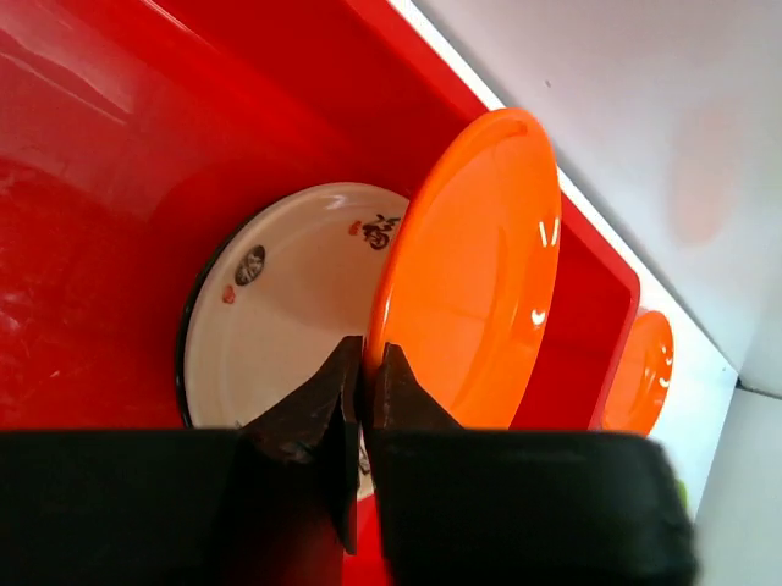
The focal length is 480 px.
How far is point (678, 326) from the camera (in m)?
0.57
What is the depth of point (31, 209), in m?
0.17
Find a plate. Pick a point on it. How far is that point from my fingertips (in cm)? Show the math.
Where the fingertips would meet: pixel (371, 351), depth ≈ 14.9 cm
Plate: pixel (288, 286), depth ≈ 20.1 cm
Ahead = object depth − fingertip depth = 20.1 − 14.9 = 5.2 cm
Right of the fingertips ≈ -3.7 cm
Down from the fingertips ≈ -2.1 cm
Straight-line distance = √(ahead² + right² + down²) = √(5.2² + (-3.7)² + (-2.1)²) = 6.7 cm
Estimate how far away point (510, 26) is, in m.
0.26
